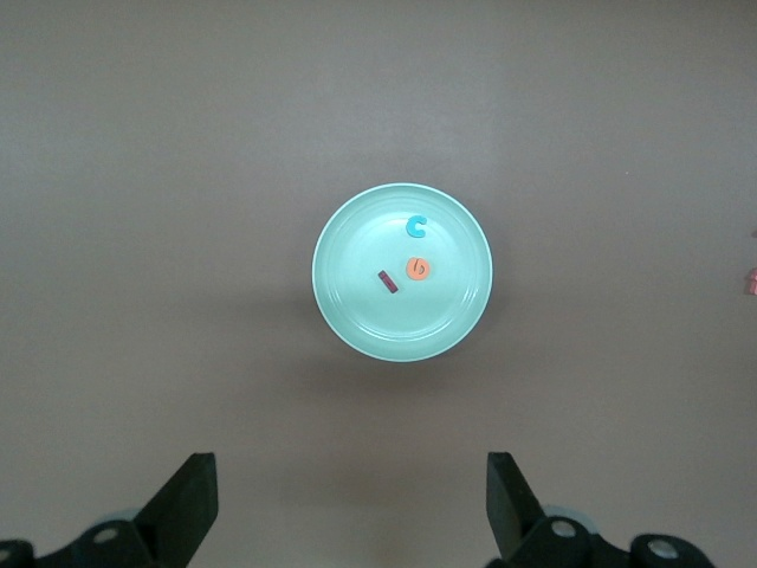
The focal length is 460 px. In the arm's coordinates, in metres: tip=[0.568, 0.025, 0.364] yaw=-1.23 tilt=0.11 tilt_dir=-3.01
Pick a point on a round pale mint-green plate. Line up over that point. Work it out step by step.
Round pale mint-green plate: pixel (411, 324)
Spot straight below the gripper: (380, 280)
Gap right in the picture: about 0.033 m
Gap up in the picture: about -0.052 m
Picture right, in the arm's axes = (cos(yaw), sin(yaw)) = (cos(-1.23), sin(-1.23)) = (0.334, -0.942)
Picture up, in the arm's axes = (-sin(yaw), cos(yaw)) = (0.942, 0.334)
Move = gap right * picture right + gap up * picture up = 0.033 * (0.334, -0.942) + (-0.052) * (0.942, 0.334) = (-0.038, -0.048) m
New position = tip + move = (0.568, 0.025) + (-0.038, -0.048) = (0.530, -0.023) m
Length of the move = sqrt((-0.038)^2 + (-0.048)^2) = 0.061 m
Already lined up (within 0.02 m)? 0.061 >= 0.02, so no
